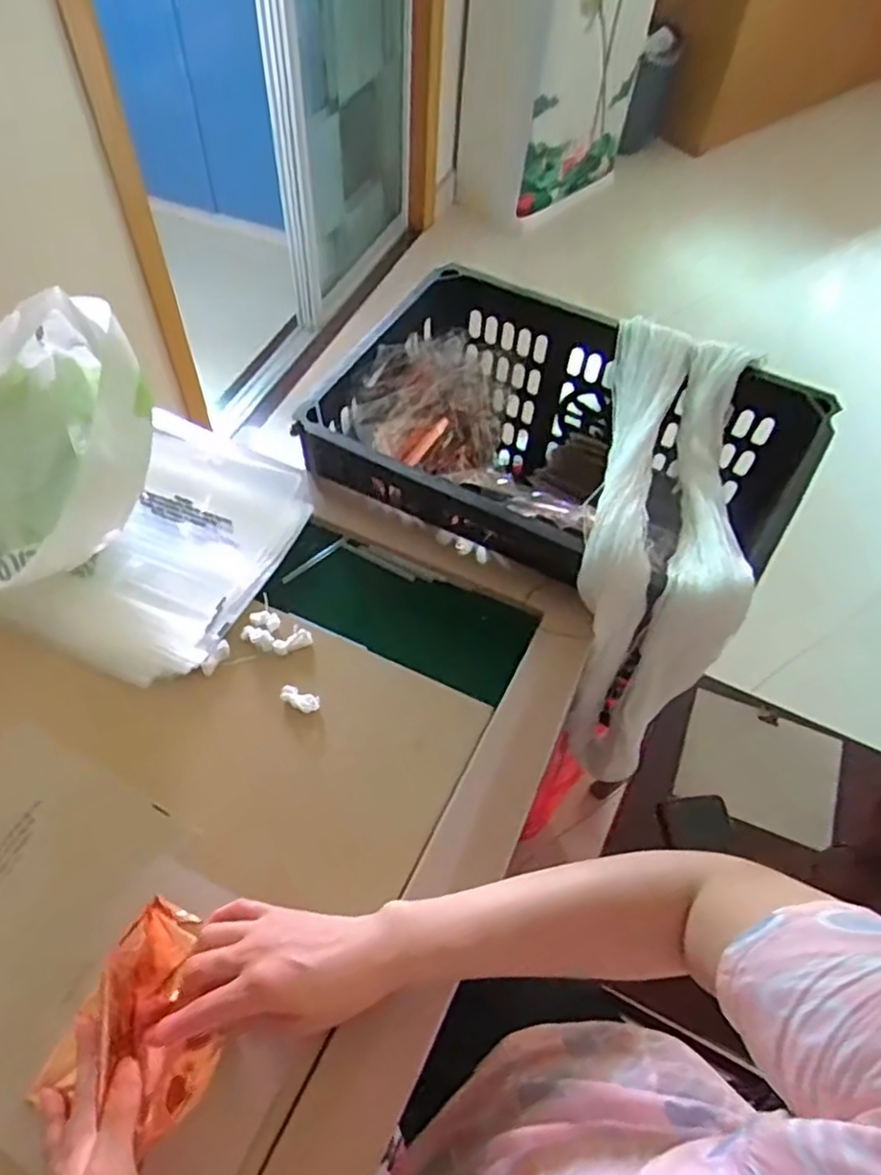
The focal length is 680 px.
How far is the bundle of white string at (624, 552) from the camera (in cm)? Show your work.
Edges: (692, 338), (621, 784)
Actual span ~ 46.8 cm
Apparent span = sqrt((692 - 621)**2 + (784 - 338)**2) = 452 px
Depth = focal length * actual span / apparent span = 680 * 46.8 / 452 = 70.4 cm
